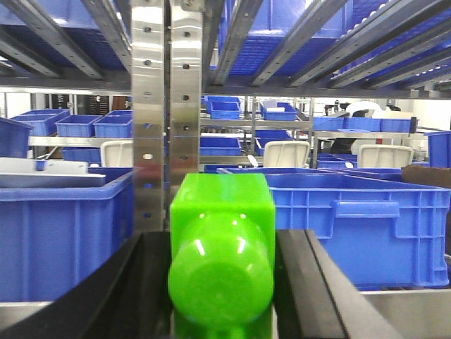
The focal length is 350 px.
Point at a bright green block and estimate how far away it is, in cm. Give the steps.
Pixel: (223, 215)
Opposite edges: (173, 256), (273, 256)
Size in pixels = 273 − 173 = 100 px
True size ≈ 2.7 cm
Distance = focal length × true size / size in pixels = 350 × 2.7 / 100 = 9.5 cm
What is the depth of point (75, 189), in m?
0.452
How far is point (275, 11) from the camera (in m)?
0.852
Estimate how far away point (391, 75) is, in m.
1.212
